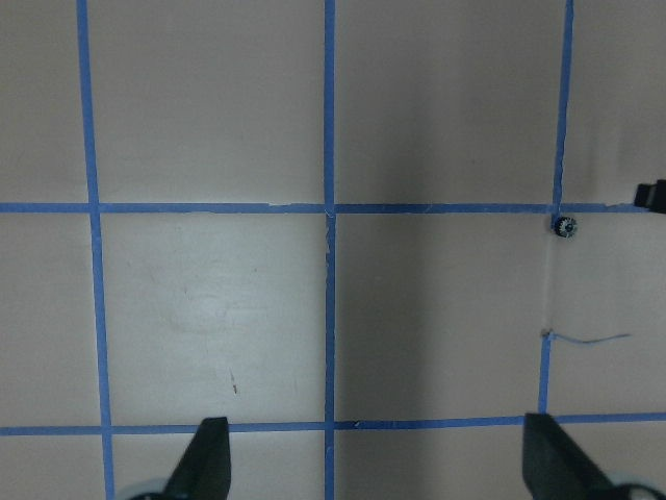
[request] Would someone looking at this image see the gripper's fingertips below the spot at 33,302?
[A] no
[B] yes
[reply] B
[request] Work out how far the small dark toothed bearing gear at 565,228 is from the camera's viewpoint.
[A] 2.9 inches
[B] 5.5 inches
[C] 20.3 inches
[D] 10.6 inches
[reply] C
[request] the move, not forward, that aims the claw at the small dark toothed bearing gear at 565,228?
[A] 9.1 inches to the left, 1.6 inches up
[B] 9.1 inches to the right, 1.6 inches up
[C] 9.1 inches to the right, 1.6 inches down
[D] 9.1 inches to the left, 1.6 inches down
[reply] B
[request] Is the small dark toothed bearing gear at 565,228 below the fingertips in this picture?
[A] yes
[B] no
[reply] B
